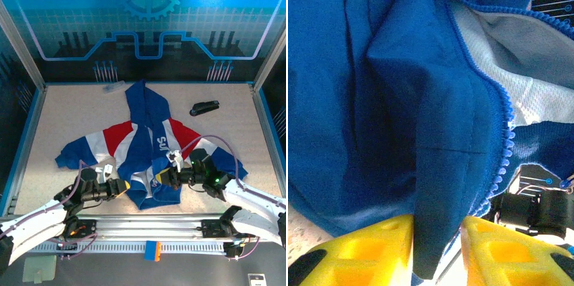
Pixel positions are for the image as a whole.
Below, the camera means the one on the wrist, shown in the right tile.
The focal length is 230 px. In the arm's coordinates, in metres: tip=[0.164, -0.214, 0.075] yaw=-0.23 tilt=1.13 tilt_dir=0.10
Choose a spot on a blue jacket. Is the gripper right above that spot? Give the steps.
Blue jacket: at (333, 89)
Going straight down, the gripper lands at: (367, 208)
Offset right in the picture ~ -0.007 m
Offset up in the picture ~ 0.056 m
Picture right, in the arm's axes = (cos(yaw), sin(yaw)) = (cos(-0.23), sin(-0.23)) = (0.974, -0.228)
Picture up, in the arm's axes = (-sin(yaw), cos(yaw)) = (0.228, 0.974)
Move = offset right * picture right + offset up * picture up = -0.007 * (0.974, -0.228) + 0.056 * (0.228, 0.974) = (0.006, 0.056) m
Goal = tip + move = (0.164, -0.214) + (0.006, 0.056) = (0.170, -0.158) m
Length of the move = sqrt(0.006**2 + 0.056**2) = 0.056 m
Lined up (within 0.02 m)? 0.056 >= 0.02, so no
